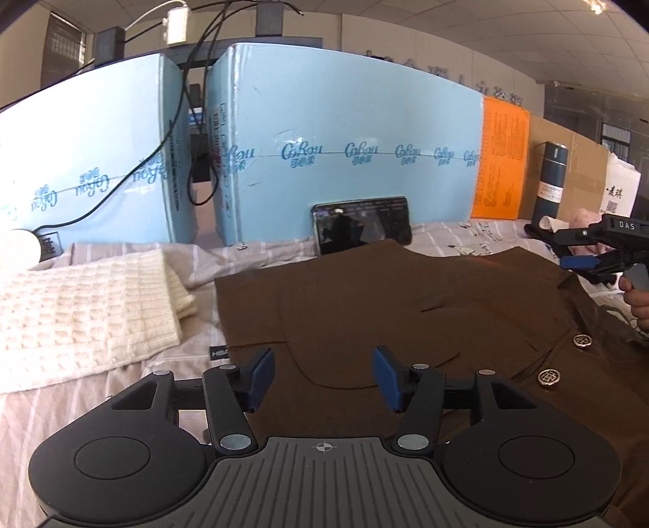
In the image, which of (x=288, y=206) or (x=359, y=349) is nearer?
(x=359, y=349)

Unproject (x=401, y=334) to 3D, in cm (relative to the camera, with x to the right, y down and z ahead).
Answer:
(6.2, 4.4, 23.9)

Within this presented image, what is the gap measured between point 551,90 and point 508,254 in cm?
691.5

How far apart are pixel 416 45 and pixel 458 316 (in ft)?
15.903

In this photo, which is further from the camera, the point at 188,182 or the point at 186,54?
the point at 188,182

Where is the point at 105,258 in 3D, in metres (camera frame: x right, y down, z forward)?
(-0.252, -0.024, 0.281)

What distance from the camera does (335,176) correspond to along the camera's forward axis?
38.0 cm

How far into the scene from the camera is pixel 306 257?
0.366 meters

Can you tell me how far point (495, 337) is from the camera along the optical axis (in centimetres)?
23.1

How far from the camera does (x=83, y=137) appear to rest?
9.44 inches

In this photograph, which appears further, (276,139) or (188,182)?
(188,182)

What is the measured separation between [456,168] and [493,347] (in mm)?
379

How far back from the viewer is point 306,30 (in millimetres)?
3016

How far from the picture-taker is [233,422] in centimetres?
6.8

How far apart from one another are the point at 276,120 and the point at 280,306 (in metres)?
0.211

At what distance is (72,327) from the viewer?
0.588ft

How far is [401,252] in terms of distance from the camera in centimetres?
34.8

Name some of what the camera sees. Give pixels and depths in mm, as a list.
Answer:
- brown garment (365, 309): 265 mm
- cream ribbed knit (81, 309): 195 mm
